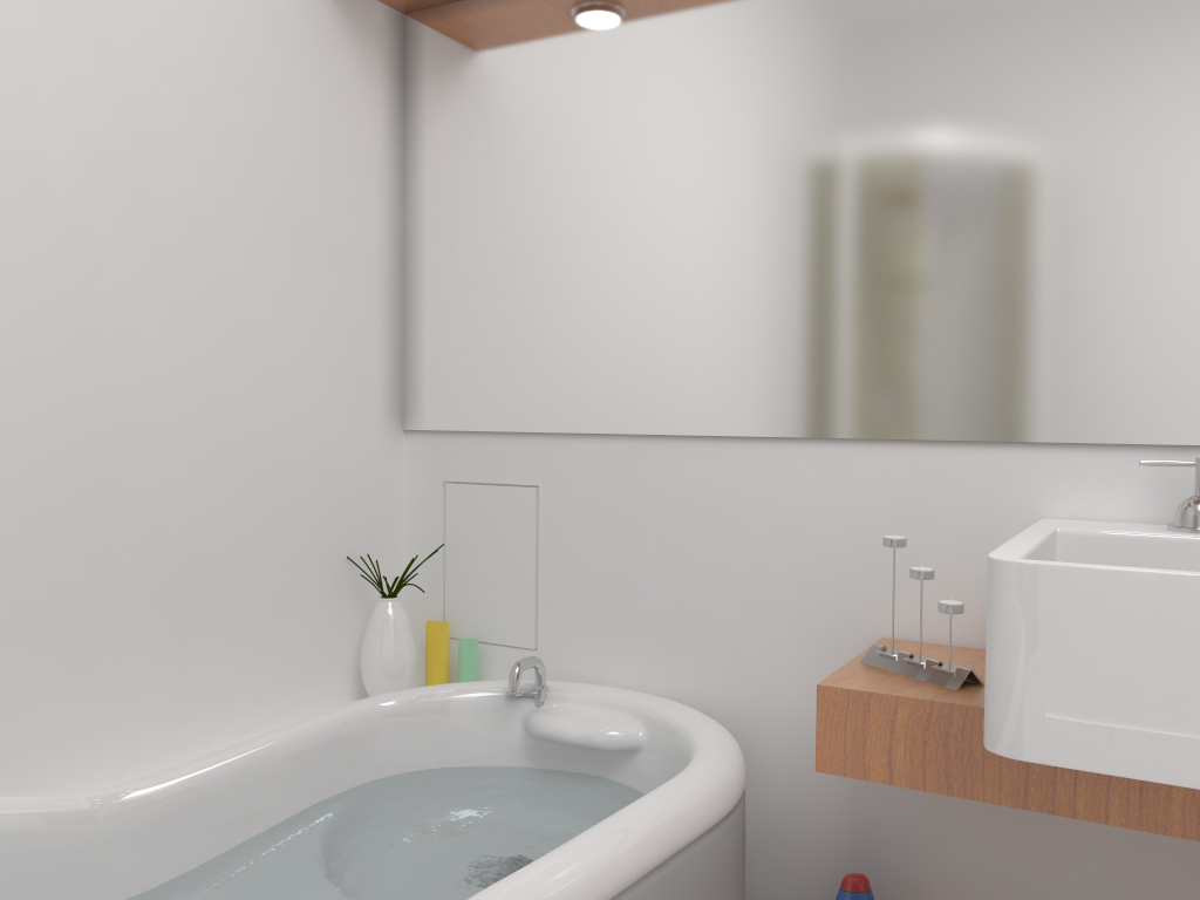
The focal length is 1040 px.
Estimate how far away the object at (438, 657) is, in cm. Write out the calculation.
Edge pixels: (436, 621), (436, 684)
Actual span ≈ 13.3 cm
Apparent span = 684 − 621 = 63 px
Distance = focal length × actual span ÷ apparent span = 1040 × 13.3 ÷ 63 = 219.6 cm
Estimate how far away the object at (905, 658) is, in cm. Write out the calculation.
Edge pixels: (905, 537), (905, 676)
Actual span ≈ 20.0 cm
Apparent span = 676 − 537 = 139 px
Distance = focal length × actual span ÷ apparent span = 1040 × 20.0 ÷ 139 = 149.6 cm
